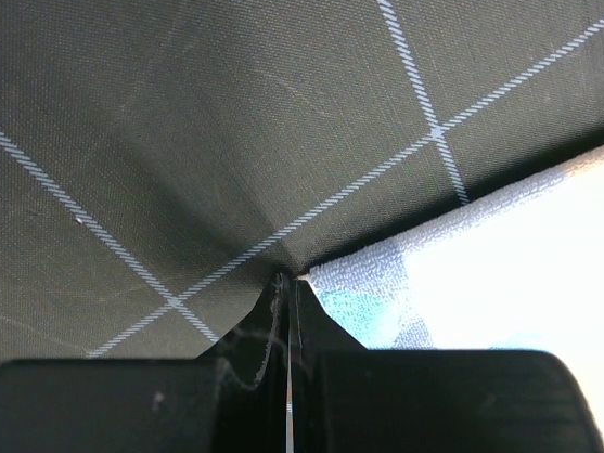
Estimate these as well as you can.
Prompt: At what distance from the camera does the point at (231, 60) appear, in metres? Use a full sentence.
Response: The distance from the camera to the point at (231, 60) is 0.113 m.

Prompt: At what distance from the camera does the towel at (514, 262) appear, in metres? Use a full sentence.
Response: The distance from the camera to the towel at (514, 262) is 0.159 m.

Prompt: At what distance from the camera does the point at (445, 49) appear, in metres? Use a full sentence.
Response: The distance from the camera to the point at (445, 49) is 0.125 m.

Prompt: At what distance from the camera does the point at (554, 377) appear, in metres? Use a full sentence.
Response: The distance from the camera to the point at (554, 377) is 0.033 m.

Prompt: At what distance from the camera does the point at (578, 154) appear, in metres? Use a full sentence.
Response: The distance from the camera to the point at (578, 154) is 0.155 m.

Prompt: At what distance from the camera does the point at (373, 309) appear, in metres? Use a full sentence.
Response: The distance from the camera to the point at (373, 309) is 0.154 m.

